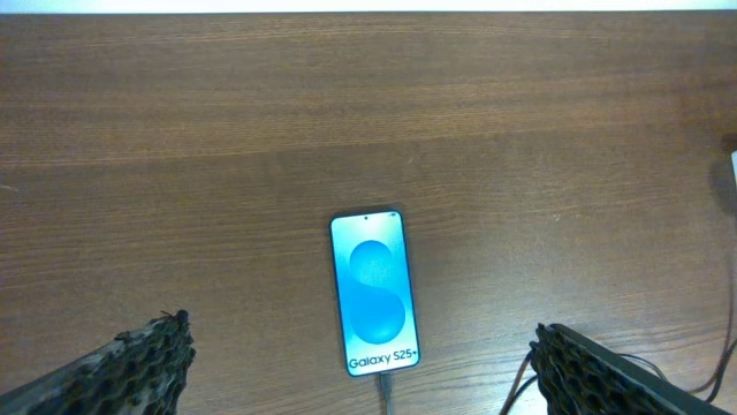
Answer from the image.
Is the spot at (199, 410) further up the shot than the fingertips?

No.

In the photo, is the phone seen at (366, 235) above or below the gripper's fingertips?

In the photo, the phone seen at (366, 235) is above the gripper's fingertips.

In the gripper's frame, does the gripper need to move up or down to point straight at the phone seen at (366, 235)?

Shift down.

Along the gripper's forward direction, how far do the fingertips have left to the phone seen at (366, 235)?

About 25.6 centimeters along the axis.

